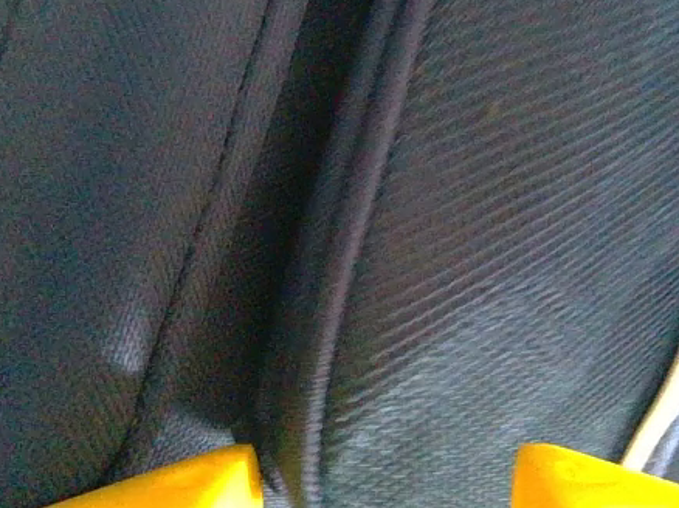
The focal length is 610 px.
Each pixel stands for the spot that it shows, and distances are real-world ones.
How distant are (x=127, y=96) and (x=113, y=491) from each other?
4.8 cm

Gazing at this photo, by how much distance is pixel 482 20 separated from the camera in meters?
0.086

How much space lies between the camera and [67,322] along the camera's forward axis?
2.97 inches

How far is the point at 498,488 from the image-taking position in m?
0.108

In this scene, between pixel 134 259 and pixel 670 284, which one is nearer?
pixel 134 259

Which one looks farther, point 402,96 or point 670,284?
point 670,284

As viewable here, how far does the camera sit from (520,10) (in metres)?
0.088

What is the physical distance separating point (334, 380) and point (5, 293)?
0.137 ft

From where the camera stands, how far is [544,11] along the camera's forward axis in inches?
3.55

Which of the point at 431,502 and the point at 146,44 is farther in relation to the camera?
the point at 431,502

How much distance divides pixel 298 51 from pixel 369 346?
0.042m

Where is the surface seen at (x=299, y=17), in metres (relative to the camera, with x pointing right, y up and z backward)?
(-0.005, 0.031, -0.080)

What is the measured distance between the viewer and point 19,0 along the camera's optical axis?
6.8 centimetres

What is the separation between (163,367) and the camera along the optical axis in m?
0.081

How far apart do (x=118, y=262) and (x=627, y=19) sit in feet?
0.291

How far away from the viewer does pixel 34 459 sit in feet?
0.248

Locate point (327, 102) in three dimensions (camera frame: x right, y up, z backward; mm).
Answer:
(-2, 22, -87)

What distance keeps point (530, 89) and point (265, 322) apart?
53 millimetres

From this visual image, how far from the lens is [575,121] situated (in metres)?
0.096

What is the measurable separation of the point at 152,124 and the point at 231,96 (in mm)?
10

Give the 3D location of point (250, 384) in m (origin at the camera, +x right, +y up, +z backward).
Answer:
(-0.013, -0.019, -0.091)
